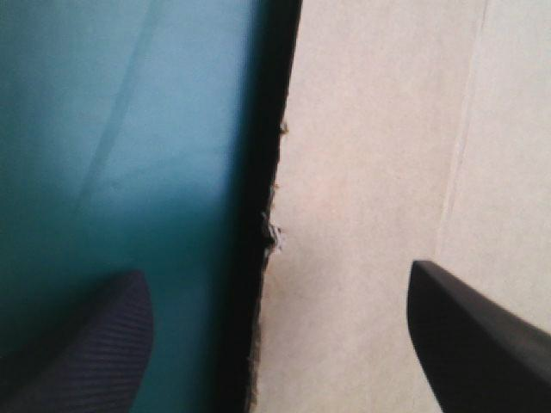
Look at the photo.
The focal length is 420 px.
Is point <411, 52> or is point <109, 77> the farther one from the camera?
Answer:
point <411, 52>
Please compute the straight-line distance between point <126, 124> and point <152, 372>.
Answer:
7.3 centimetres
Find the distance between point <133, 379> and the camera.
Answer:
10.7 centimetres
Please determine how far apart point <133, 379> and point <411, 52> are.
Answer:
14.2 centimetres
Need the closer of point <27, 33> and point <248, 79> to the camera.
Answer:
point <27, 33>
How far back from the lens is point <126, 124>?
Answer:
11.2 centimetres
